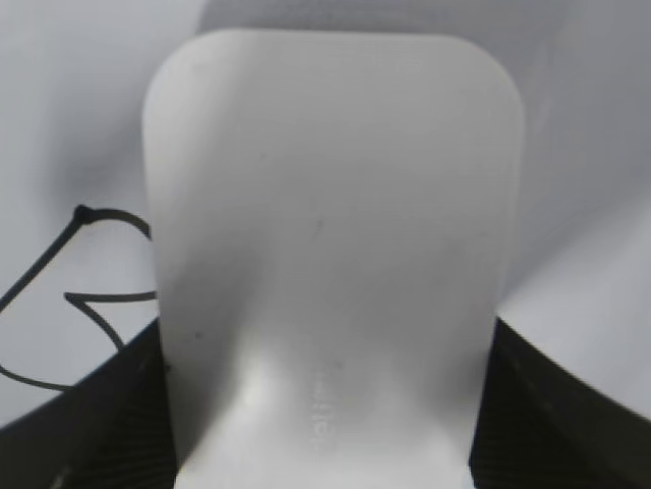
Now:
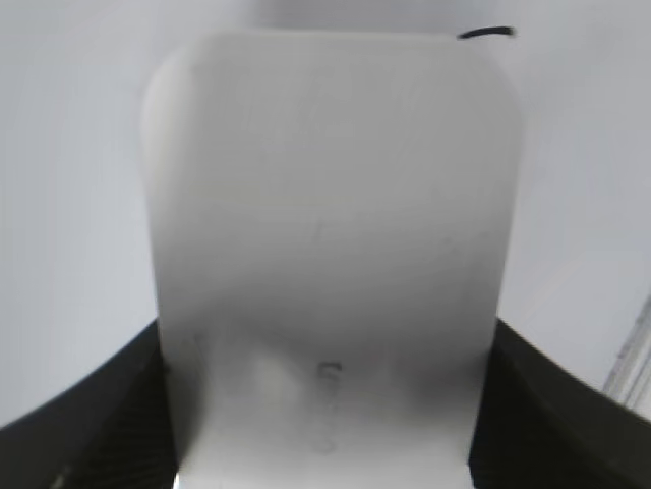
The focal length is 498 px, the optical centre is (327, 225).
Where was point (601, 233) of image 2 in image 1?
out of view
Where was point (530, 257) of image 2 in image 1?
out of view
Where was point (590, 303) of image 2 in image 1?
out of view
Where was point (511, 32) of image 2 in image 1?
out of view
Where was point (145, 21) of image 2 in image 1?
out of view
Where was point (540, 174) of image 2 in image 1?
out of view
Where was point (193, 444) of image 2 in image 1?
moved
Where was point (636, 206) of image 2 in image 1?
out of view
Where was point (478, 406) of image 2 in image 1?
on the gripper
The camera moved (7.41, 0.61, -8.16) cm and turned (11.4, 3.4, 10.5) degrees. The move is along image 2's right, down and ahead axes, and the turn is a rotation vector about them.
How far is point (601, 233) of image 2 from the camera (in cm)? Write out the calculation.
Same point in image 1: out of view, so can't triangulate
Estimated depth ≈ 21.6 cm
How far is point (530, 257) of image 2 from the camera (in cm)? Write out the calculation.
Same point in image 1: out of view, so can't triangulate
Estimated depth ≈ 21.6 cm
